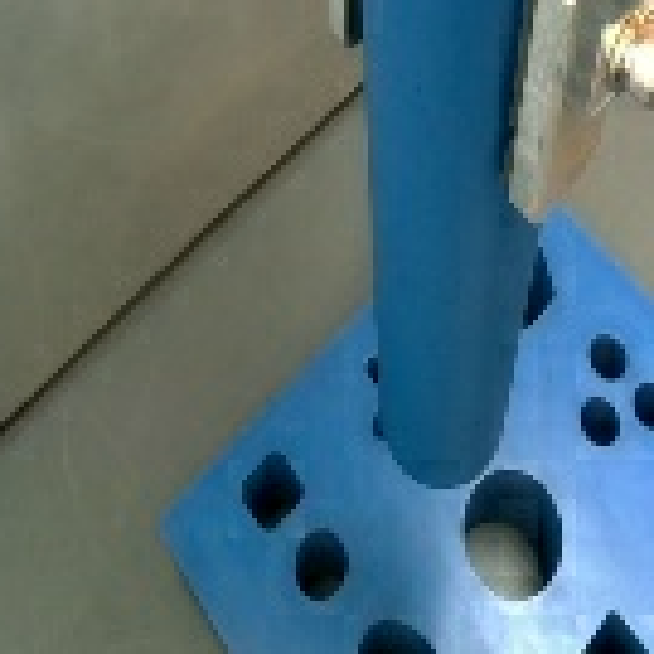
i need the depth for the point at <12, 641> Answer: Roughly 371 mm from the viewpoint.
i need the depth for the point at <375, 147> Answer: Roughly 147 mm from the viewpoint.
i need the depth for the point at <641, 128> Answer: Roughly 464 mm from the viewpoint.
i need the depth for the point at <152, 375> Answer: Roughly 419 mm from the viewpoint.
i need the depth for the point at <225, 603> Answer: Roughly 320 mm from the viewpoint.
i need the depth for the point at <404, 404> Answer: Roughly 203 mm from the viewpoint.
